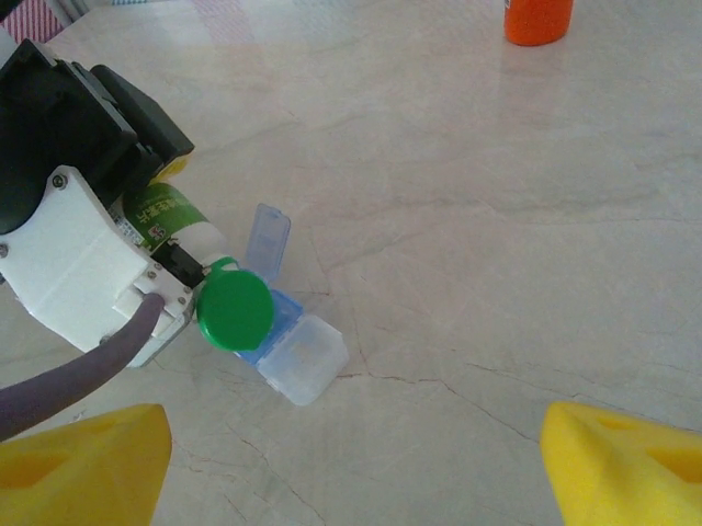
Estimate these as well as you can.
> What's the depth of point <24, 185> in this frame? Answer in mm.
159
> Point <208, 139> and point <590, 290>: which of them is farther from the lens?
point <208, 139>
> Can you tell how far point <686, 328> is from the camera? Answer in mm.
200
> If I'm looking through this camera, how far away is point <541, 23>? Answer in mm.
349
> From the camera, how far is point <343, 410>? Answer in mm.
213
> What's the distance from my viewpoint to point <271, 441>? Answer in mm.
211
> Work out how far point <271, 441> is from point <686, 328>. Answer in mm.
204
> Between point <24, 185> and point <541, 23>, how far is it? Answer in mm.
377
